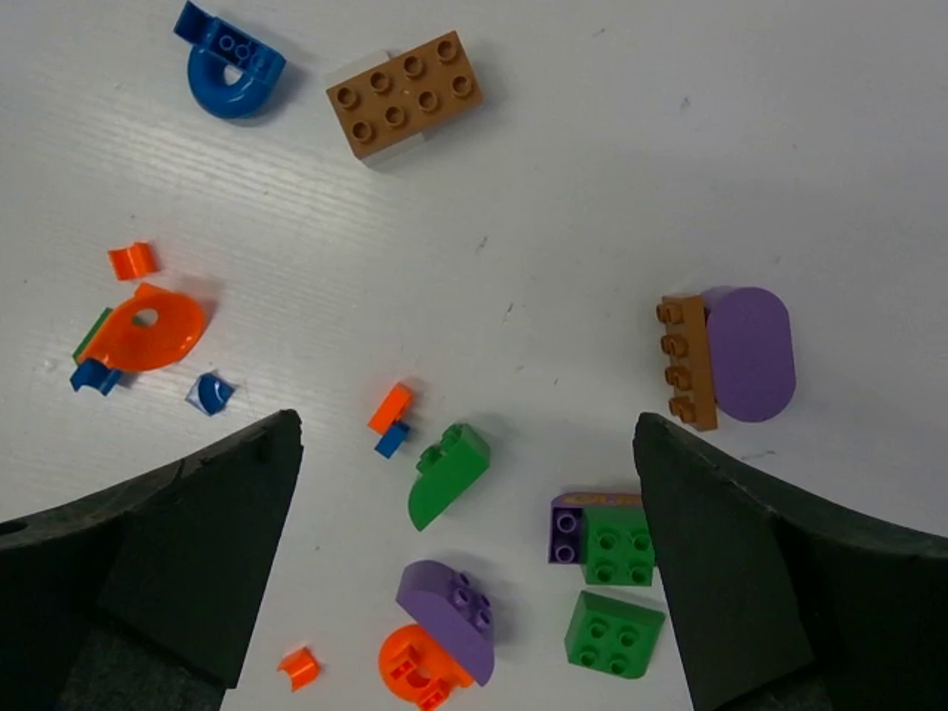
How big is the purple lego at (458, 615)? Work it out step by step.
Real size ≈ 5.9 cm
Edges: (408, 565), (492, 649)
Apparent size = √((492 - 408)² + (649 - 565)²) = 119 px
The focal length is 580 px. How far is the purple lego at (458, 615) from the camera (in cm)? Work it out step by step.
Depth = focal length × real size / apparent size = 580 × 5.9 / 119 = 28.8 cm
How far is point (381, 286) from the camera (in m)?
0.293
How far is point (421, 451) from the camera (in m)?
0.304
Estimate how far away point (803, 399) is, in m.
0.298
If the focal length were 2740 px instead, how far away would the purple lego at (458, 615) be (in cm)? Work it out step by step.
Depth = focal length × real size / apparent size = 2740 × 5.9 / 119 = 135.8 cm
